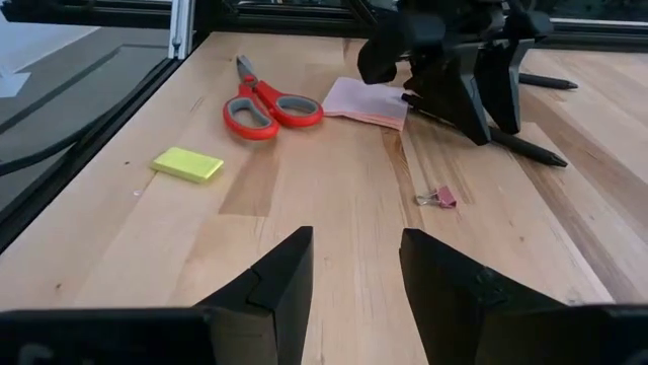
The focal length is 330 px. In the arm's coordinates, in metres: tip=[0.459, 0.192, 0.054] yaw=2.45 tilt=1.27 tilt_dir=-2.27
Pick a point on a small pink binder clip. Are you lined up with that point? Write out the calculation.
Small pink binder clip: at (442, 196)
Where the gripper would land if lowered straight down: (351, 331)
Gap right in the image: about 0.064 m
Gap up in the image: about 0.088 m
Image right, in the arm's axes = (cos(yaw), sin(yaw)) = (cos(2.45), sin(2.45)) = (-0.770, 0.638)
Image up, in the arm's axes = (-sin(yaw), cos(yaw)) = (-0.638, -0.770)
Move = gap right * image right + gap up * image up = 0.064 * (-0.770, 0.638) + 0.088 * (-0.638, -0.770) = (-0.105, -0.027) m
Target = tip + move = (0.459, 0.192) + (-0.105, -0.027) = (0.354, 0.165) m
Distance to move = sqrt((-0.105)^2 + (-0.027)^2) = 0.108 m
Lined up (within 0.02 m)? 0.108 >= 0.02, so no
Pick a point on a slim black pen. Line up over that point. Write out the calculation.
Slim black pen: at (511, 140)
Where the gripper would land if lowered straight down: (351, 331)
Gap right in the image: about 0.138 m
Gap up in the image: about 0.155 m
Image right, in the arm's axes = (cos(yaw), sin(yaw)) = (cos(2.45), sin(2.45)) = (-0.770, 0.638)
Image up, in the arm's axes = (-sin(yaw), cos(yaw)) = (-0.638, -0.770)
Move = gap right * image right + gap up * image up = 0.138 * (-0.770, 0.638) + 0.155 * (-0.638, -0.770) = (-0.205, -0.031) m
Target = tip + move = (0.459, 0.192) + (-0.205, -0.031) = (0.254, 0.161) m
Distance to move = sqrt((-0.205)^2 + (-0.031)^2) = 0.207 m
Lined up before moving (within 0.02 m)? 0.207 >= 0.02, so no
